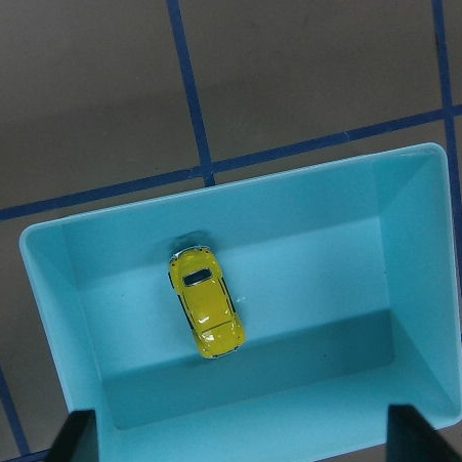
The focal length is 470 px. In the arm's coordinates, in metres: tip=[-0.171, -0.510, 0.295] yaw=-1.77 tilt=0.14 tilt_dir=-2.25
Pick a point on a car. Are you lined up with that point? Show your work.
Car: pixel (198, 284)
Spot straight below the gripper: (179, 263)
Gap right in the picture: about 0.016 m
Gap up in the picture: about -0.017 m
Picture right, in the arm's axes = (cos(yaw), sin(yaw)) = (cos(-1.77), sin(-1.77)) = (-0.198, -0.980)
Picture up, in the arm's axes = (-sin(yaw), cos(yaw)) = (0.980, -0.198)
Move = gap right * picture right + gap up * picture up = 0.016 * (-0.198, -0.980) + (-0.017) * (0.980, -0.198) = (-0.020, -0.012) m
New position = tip + move = (-0.171, -0.510) + (-0.020, -0.012) = (-0.191, -0.522) m
Distance to move = sqrt((-0.020)^2 + (-0.012)^2) = 0.023 m
Lined up (within 0.02 m)? 0.023 >= 0.02, so no
